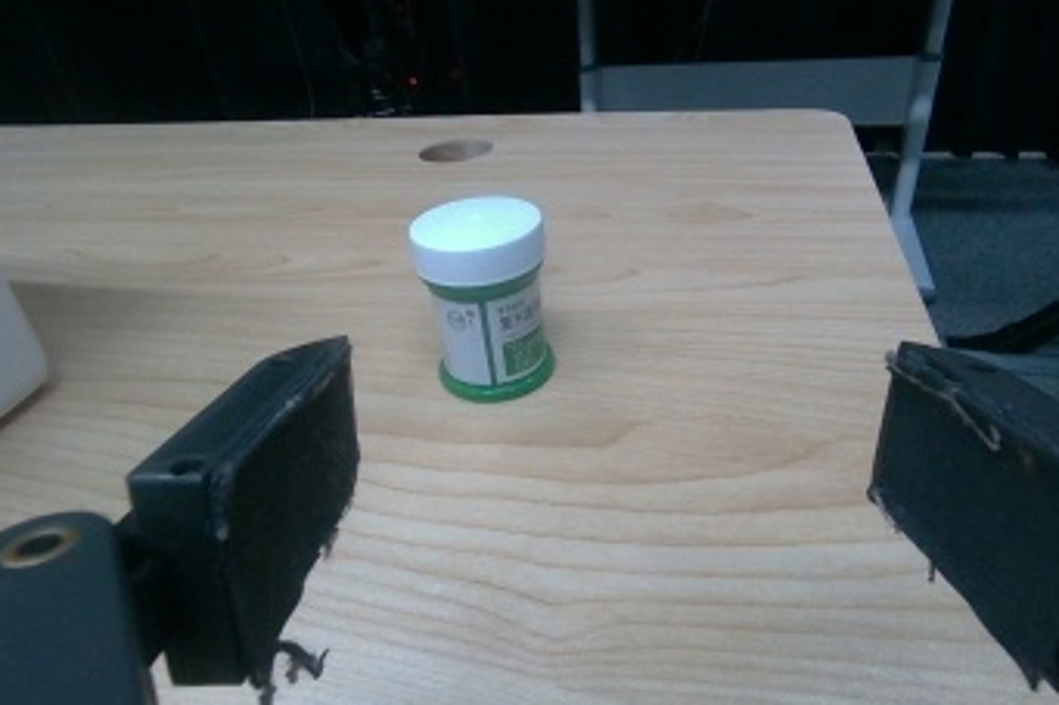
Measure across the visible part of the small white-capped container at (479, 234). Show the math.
Real size ≈ 6.3 cm
Opposite edges: (474, 201), (491, 399)
Size in the image = √((491 - 474)² + (399 - 201)²) = 199 px
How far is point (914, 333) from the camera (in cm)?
22.9
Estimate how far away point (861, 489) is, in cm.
17.3
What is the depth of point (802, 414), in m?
0.200
